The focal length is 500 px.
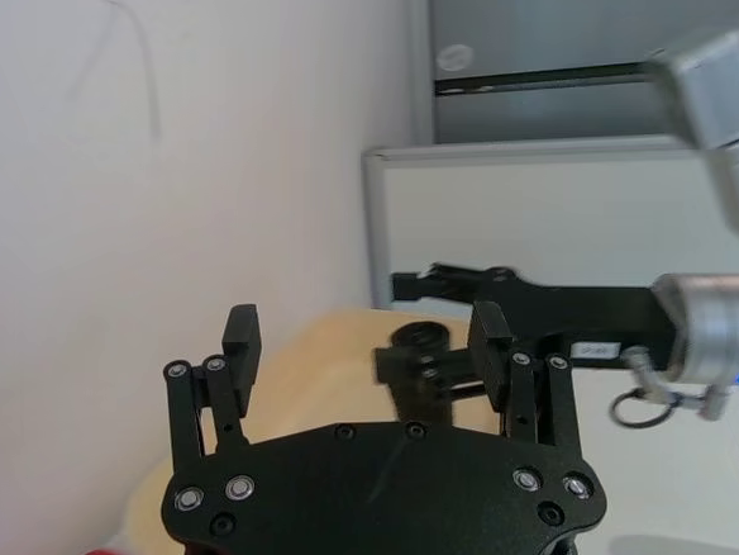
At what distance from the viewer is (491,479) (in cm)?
11.8

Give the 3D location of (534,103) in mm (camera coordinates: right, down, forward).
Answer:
(334, -353, 1010)

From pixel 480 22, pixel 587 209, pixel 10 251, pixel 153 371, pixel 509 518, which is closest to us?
pixel 509 518

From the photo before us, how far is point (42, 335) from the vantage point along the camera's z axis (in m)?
0.348

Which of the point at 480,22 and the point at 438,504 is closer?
the point at 438,504

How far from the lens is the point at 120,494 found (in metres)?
0.423

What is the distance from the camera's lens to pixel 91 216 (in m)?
0.380

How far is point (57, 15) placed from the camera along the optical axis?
1.092ft

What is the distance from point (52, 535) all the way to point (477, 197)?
683mm

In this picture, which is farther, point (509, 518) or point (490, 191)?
point (490, 191)

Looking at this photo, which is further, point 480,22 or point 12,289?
point 480,22

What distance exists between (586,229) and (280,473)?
0.745 m

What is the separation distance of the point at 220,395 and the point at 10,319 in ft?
0.846

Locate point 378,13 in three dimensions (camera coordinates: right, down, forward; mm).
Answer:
(18, -495, 926)

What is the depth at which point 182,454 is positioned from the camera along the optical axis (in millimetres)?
140

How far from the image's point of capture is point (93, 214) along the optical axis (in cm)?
38.1

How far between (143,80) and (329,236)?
42.8 centimetres

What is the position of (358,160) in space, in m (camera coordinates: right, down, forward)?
(-0.019, -0.207, 0.880)

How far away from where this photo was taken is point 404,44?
1067 mm

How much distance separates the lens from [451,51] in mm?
1037

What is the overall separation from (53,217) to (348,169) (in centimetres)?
55.5

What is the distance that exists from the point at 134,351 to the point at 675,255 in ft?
2.388

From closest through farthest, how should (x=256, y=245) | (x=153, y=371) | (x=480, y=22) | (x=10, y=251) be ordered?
(x=10, y=251) < (x=153, y=371) < (x=256, y=245) < (x=480, y=22)
